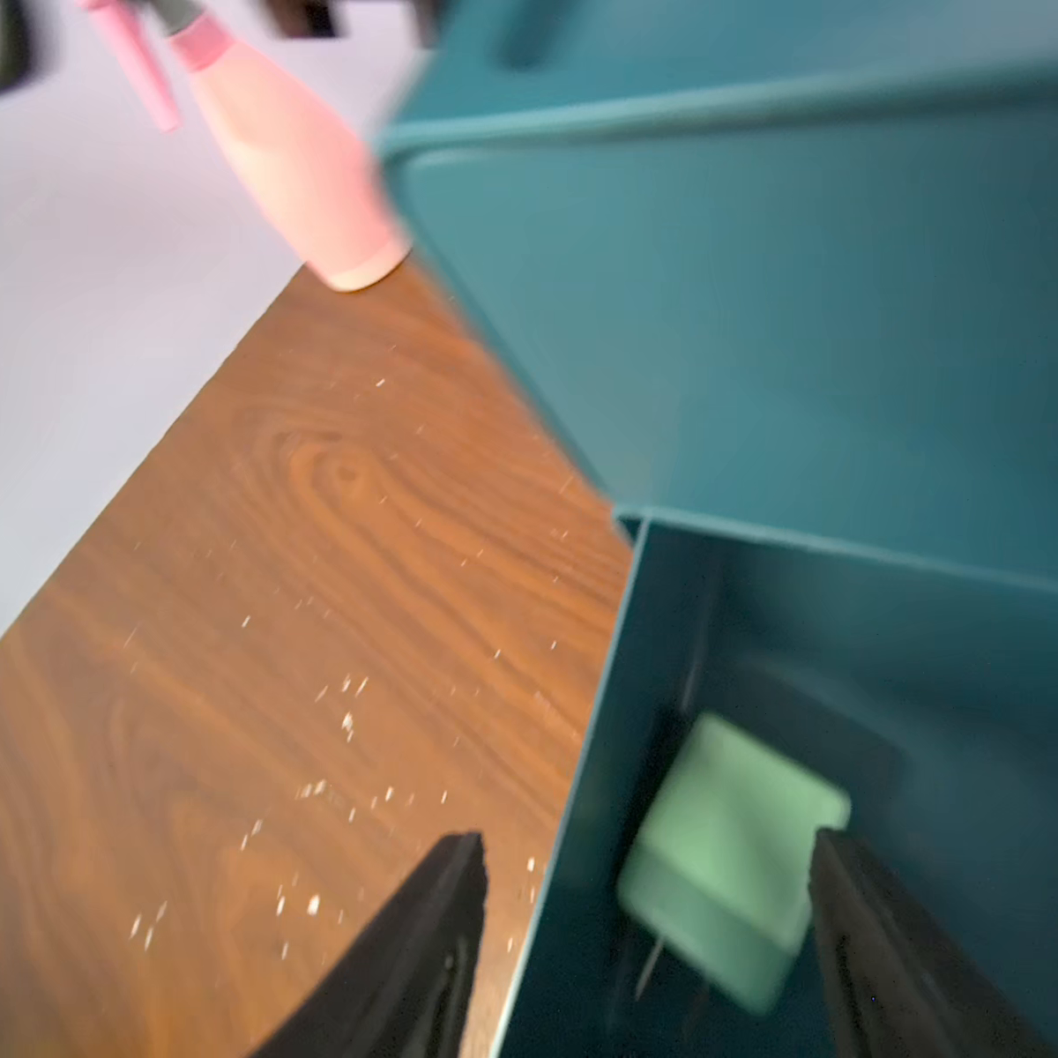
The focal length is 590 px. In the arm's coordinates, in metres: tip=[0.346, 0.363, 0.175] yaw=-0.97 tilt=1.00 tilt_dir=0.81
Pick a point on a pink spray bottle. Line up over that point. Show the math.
Pink spray bottle: at (291, 156)
Where the gripper would land: (697, 877)
Offset right in the picture ≈ -0.240 m
Offset up in the picture ≈ 0.374 m
Picture right, in the arm's axes = (cos(yaw), sin(yaw)) = (cos(-0.97), sin(-0.97)) = (0.565, -0.825)
Picture up, in the arm's axes = (-sin(yaw), cos(yaw)) = (0.825, 0.565)
Move = offset right · picture right + offset up · picture up = -0.240 · (0.565, -0.825) + 0.374 · (0.825, 0.565) = (0.173, 0.409) m
Goal = tip + move = (0.346, 0.363) + (0.173, 0.409) = (0.519, 0.772) m
Length of the move = √(0.173² + 0.409²) = 0.444 m
Lined up before the move (within 0.02 m)? 0.444 ≥ 0.02, so no
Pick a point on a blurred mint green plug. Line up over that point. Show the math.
Blurred mint green plug: at (734, 871)
Where the gripper would land: (697, 877)
Offset right in the picture ≈ 0.008 m
Offset up in the picture ≈ 0.002 m
Picture right, in the arm's axes = (cos(yaw), sin(yaw)) = (cos(-0.97), sin(-0.97)) = (0.565, -0.825)
Picture up, in the arm's axes = (-sin(yaw), cos(yaw)) = (0.825, 0.565)
Move = offset right · picture right + offset up · picture up = 0.008 · (0.565, -0.825) + 0.002 · (0.825, 0.565) = (0.006, -0.005) m
Goal = tip + move = (0.346, 0.363) + (0.006, -0.005) = (0.352, 0.358) m
Length of the move = √(0.006² + (-0.005)²) = 0.008 m
Lined up before the move (within 0.02 m)? 0.008 < 0.02, so yes
